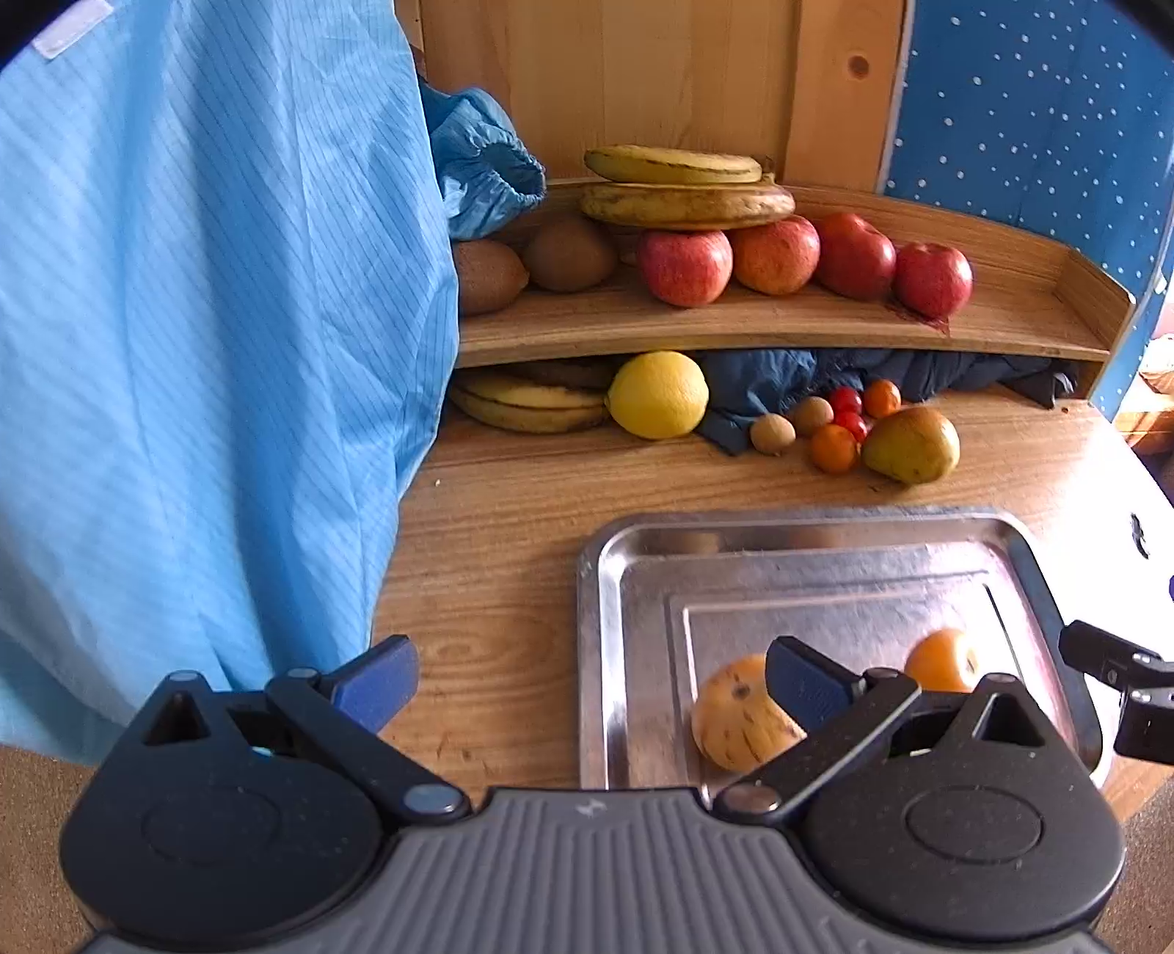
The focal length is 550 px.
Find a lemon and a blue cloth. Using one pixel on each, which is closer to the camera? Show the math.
Lemon: at (658, 395), depth ≈ 32.4 cm
Blue cloth: at (230, 282), depth ≈ 15.7 cm
Depths: 15.7 < 32.4
Answer: blue cloth
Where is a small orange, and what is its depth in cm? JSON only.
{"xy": [943, 664], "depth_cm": 20.7}
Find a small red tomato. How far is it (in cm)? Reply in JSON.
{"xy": [845, 419], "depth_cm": 34.7}
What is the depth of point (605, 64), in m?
0.286
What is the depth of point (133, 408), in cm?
11.2
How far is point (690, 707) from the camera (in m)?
0.241
